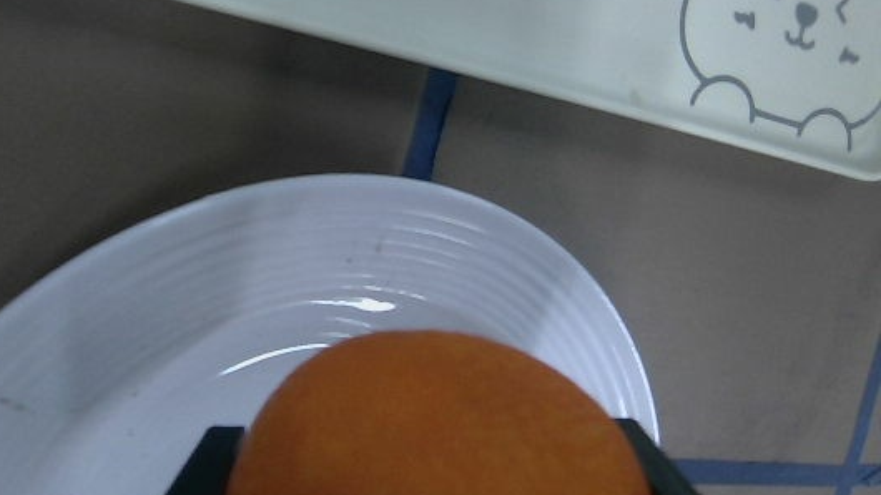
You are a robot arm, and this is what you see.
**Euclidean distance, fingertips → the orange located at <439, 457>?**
1.2 inches

